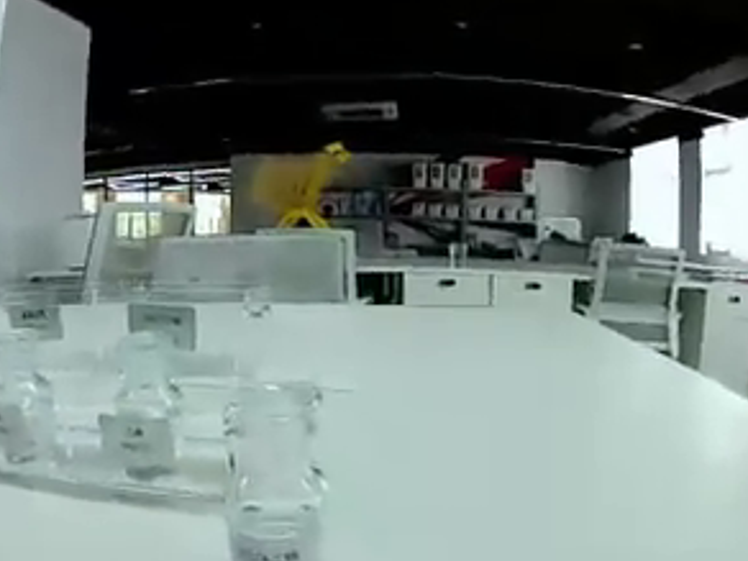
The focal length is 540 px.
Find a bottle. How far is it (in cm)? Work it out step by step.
Location: (275, 493)
Opposite edges: (229, 491), (324, 497)
Size in the image = sqrt((324 - 229)^2 + (497 - 491)^2) = 95 px
True size ≈ 3.9 cm
Depth = focal length * true size / size in the image = 540 * 3.9 / 95 = 22.2 cm
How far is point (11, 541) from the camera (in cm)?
25.2
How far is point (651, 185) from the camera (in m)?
4.645
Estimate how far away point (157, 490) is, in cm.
32.1
